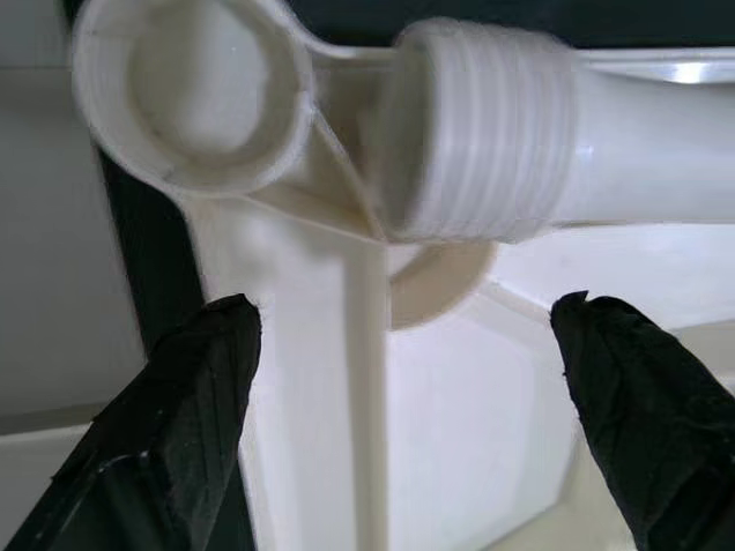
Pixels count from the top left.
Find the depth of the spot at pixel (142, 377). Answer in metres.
0.073 m
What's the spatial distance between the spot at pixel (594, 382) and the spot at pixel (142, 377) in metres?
0.077 m
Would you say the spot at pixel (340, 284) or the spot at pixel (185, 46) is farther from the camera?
The spot at pixel (340, 284)
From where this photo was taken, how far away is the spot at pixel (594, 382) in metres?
0.086 m
